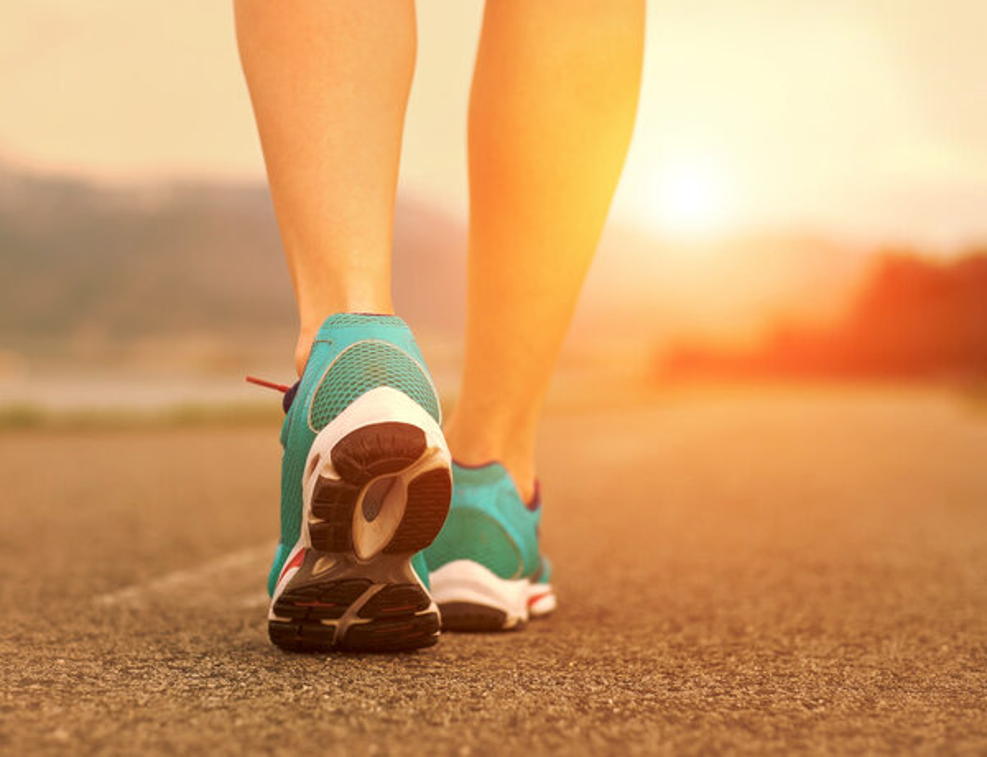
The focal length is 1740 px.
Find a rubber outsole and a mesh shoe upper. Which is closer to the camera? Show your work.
Rubber outsole: pixel (375, 580), depth: about 97.2 cm
Mesh shoe upper: pixel (489, 525), depth: about 115.1 cm
Compare the depths: 97.2 < 115.1
Closer to the camera: rubber outsole
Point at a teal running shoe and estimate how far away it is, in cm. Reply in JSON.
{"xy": [357, 494], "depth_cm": 94.5}
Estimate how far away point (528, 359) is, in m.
1.170
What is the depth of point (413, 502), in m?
0.954
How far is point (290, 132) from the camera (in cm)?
103.4
